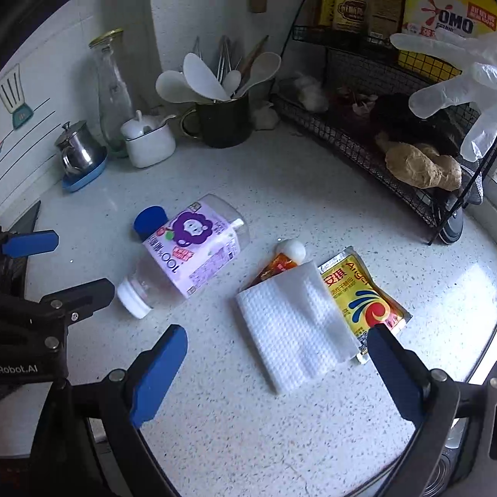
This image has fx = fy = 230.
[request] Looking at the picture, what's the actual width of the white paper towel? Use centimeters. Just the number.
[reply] 7.6
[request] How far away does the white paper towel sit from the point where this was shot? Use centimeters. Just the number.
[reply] 19.2
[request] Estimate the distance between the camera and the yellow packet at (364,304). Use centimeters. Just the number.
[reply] 19.6
